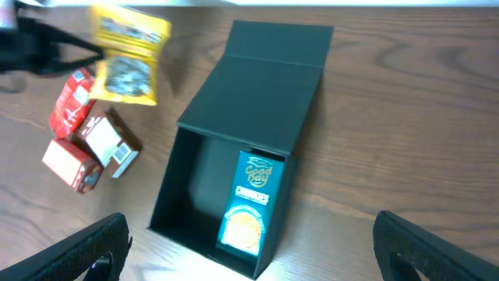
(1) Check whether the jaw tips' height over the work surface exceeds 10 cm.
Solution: yes
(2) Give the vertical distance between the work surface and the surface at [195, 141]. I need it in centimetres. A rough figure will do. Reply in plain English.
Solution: It's 2 cm up.
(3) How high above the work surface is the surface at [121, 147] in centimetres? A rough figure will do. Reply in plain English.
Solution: Its height is 3 cm.
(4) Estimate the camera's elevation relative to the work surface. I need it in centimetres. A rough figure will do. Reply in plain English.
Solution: The camera is at 43 cm.
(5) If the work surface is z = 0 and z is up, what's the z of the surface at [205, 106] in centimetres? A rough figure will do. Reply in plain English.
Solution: It's 6 cm up.
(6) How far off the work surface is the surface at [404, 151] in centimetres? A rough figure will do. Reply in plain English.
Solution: It's 0 cm up.
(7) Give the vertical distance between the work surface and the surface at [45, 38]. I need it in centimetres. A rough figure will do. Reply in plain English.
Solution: It's 23 cm up.
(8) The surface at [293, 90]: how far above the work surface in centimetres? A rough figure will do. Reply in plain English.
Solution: Its height is 3 cm.
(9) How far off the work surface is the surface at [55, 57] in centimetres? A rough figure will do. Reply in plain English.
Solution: Its height is 21 cm.
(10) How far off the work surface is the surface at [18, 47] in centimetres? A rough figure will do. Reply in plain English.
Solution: It's 25 cm up.
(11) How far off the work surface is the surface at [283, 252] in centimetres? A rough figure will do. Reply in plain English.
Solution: It's 0 cm up.
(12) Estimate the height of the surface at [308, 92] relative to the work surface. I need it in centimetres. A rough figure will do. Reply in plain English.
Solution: Its height is 3 cm.
